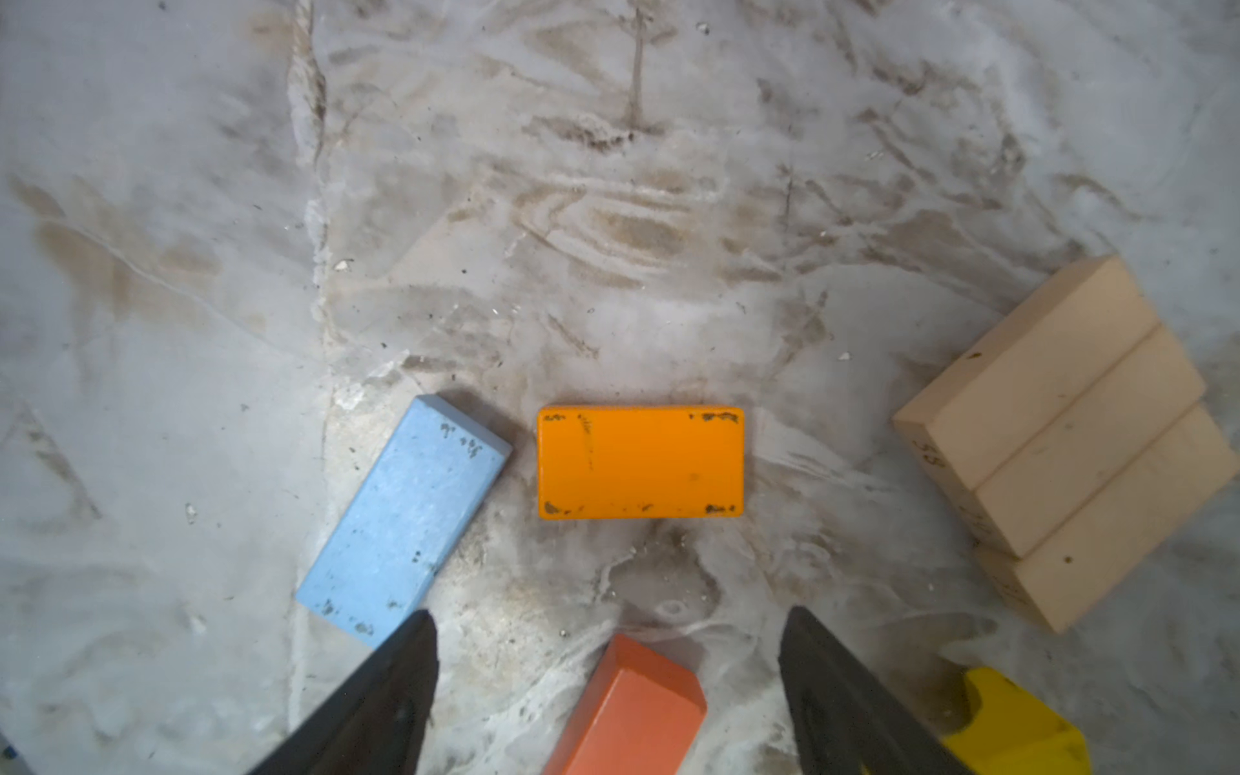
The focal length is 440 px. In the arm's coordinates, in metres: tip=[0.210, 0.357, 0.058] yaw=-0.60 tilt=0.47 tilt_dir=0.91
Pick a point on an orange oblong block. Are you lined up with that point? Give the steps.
Orange oblong block: at (626, 461)
Spot straight below the gripper: (601, 560)
Error right in the picture ≈ 0.007 m
Error up in the picture ≈ 0.032 m
Picture right, in the arm's axes = (cos(yaw), sin(yaw)) = (cos(-0.60), sin(-0.60)) = (0.825, -0.565)
Picture up, in the arm's axes = (-sin(yaw), cos(yaw)) = (0.565, 0.825)
Move = error right * picture right + error up * picture up = 0.007 * (0.825, -0.565) + 0.032 * (0.565, 0.825) = (0.024, 0.022) m
Goal = tip + move = (0.210, 0.357) + (0.024, 0.022) = (0.234, 0.379) m
Length of the move = sqrt(0.024^2 + 0.022^2) = 0.033 m
Lined up (within 0.02 m)? 0.033 >= 0.02, so no
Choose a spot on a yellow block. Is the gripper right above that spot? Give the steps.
Yellow block: at (1018, 738)
Spot straight below the gripper: (601, 560)
Error right in the picture ≈ 0.113 m
Error up in the picture ≈ -0.038 m
Picture right, in the arm's axes = (cos(yaw), sin(yaw)) = (cos(-0.60), sin(-0.60)) = (0.825, -0.565)
Picture up, in the arm's axes = (-sin(yaw), cos(yaw)) = (0.565, 0.825)
Move = error right * picture right + error up * picture up = 0.113 * (0.825, -0.565) + (-0.038) * (0.565, 0.825) = (0.072, -0.095) m
Goal = tip + move = (0.210, 0.357) + (0.072, -0.095) = (0.282, 0.262) m
Length of the move = sqrt(0.072^2 + (-0.095)^2) = 0.119 m
Lined up (within 0.02 m)? 0.119 >= 0.02, so no
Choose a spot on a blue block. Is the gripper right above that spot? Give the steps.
Blue block: at (433, 475)
Spot straight below the gripper: (601, 560)
Error right in the picture ≈ -0.045 m
Error up in the picture ≈ 0.029 m
Picture right, in the arm's axes = (cos(yaw), sin(yaw)) = (cos(-0.60), sin(-0.60)) = (0.825, -0.565)
Picture up, in the arm's axes = (-sin(yaw), cos(yaw)) = (0.565, 0.825)
Move = error right * picture right + error up * picture up = -0.045 * (0.825, -0.565) + 0.029 * (0.565, 0.825) = (-0.021, 0.049) m
Goal = tip + move = (0.210, 0.357) + (-0.021, 0.049) = (0.189, 0.406) m
Length of the move = sqrt((-0.021)^2 + 0.049^2) = 0.053 m
Lined up (within 0.02 m)? 0.053 >= 0.02, so no
